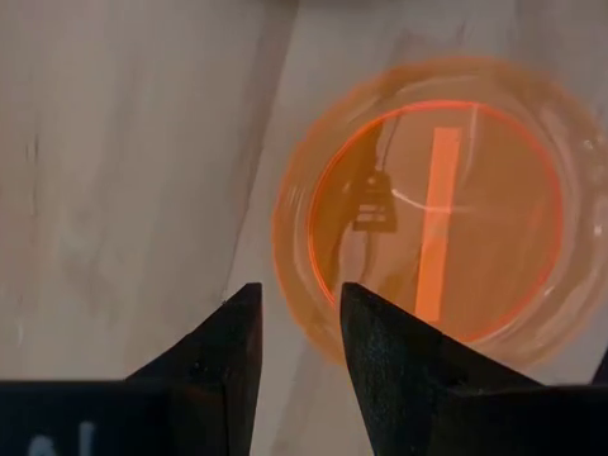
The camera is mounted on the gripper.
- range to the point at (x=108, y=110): 7.6 in
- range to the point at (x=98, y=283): 8.3 in
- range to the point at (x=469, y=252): 8.7 in
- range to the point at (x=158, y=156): 7.8 in
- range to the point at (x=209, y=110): 7.7 in
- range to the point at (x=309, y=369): 9.0 in
